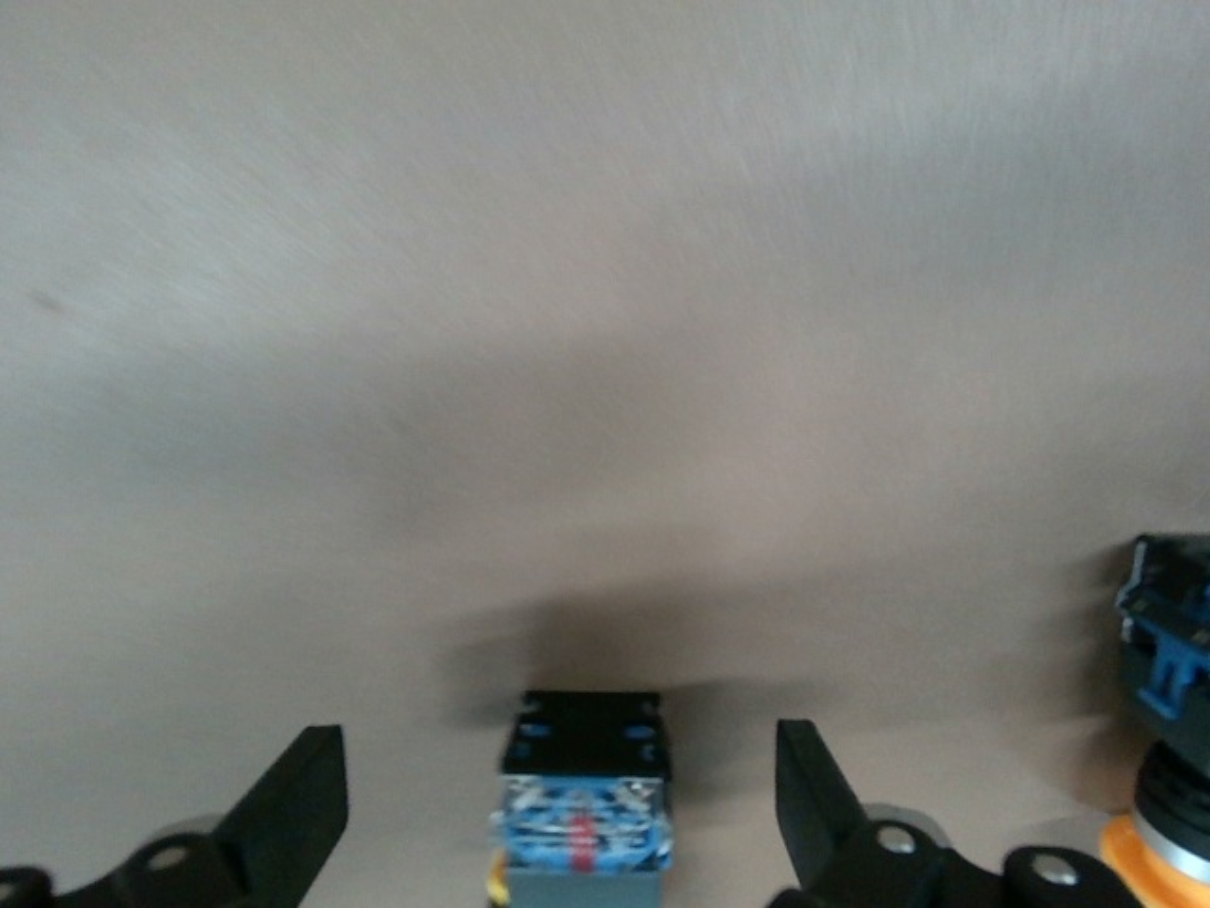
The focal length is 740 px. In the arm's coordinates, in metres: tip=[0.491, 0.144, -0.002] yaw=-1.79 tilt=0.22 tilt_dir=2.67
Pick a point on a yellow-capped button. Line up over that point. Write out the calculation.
Yellow-capped button: pixel (1171, 757)
Going straight down, the gripper lands at: (564, 739)
Offset right in the picture: about 0.127 m
Offset up in the picture: about 0.003 m
Picture right, in the arm's axes = (cos(yaw), sin(yaw)) = (cos(-1.79), sin(-1.79)) = (-0.217, -0.976)
Picture up, in the arm's axes = (-sin(yaw), cos(yaw)) = (0.976, -0.217)
Move = offset right * picture right + offset up * picture up = 0.127 * (-0.217, -0.976) + 0.003 * (0.976, -0.217) = (-0.025, -0.125) m
New position = tip + move = (0.491, 0.144) + (-0.025, -0.125) = (0.466, 0.019) m
Distance to move = sqrt((-0.025)^2 + (-0.125)^2) = 0.127 m
Lined up before the move (within 0.02 m)? 0.127 >= 0.02, so no
